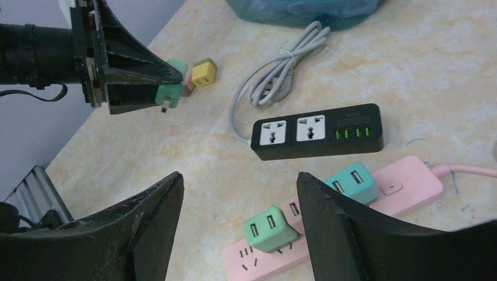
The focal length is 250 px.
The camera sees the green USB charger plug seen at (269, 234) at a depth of 0.225 m.
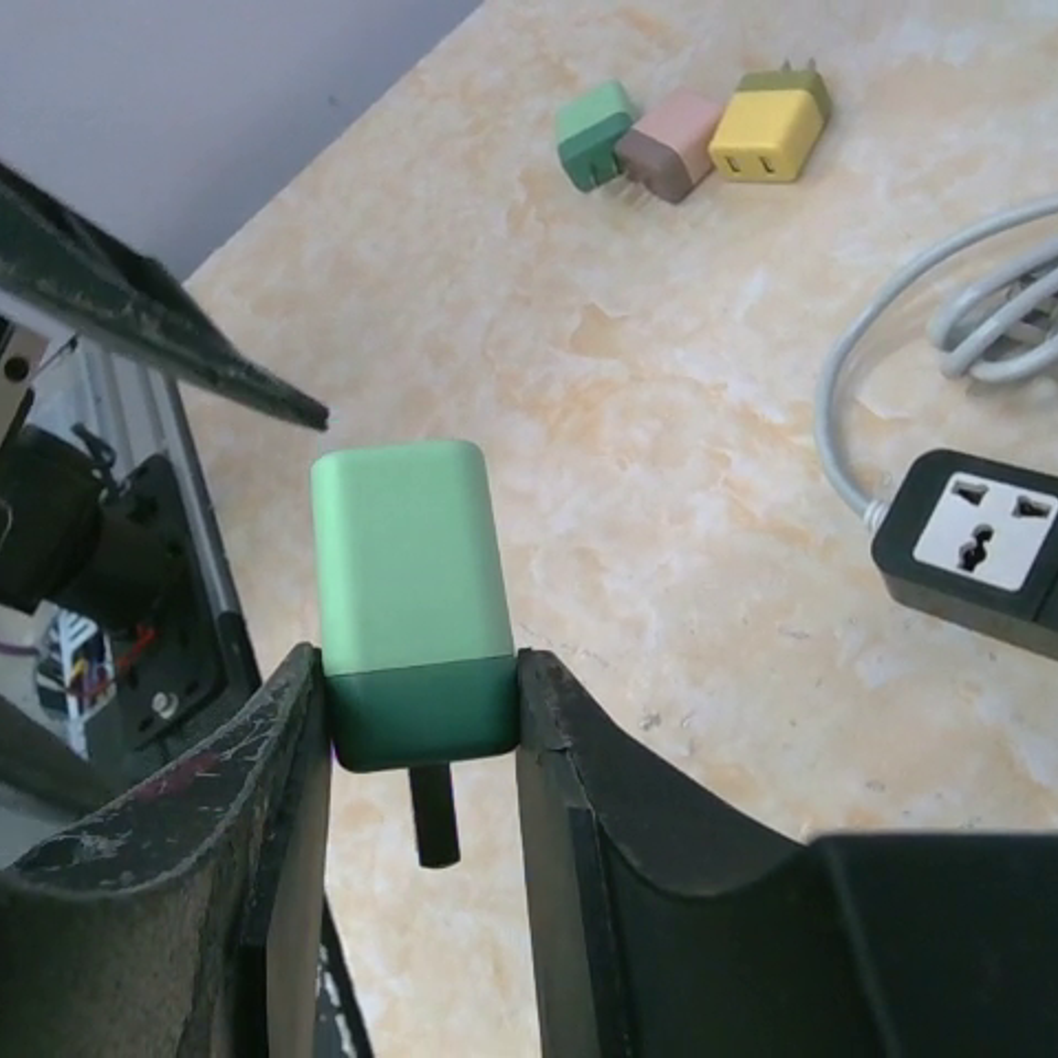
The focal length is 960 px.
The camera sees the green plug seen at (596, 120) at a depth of 0.498 m.
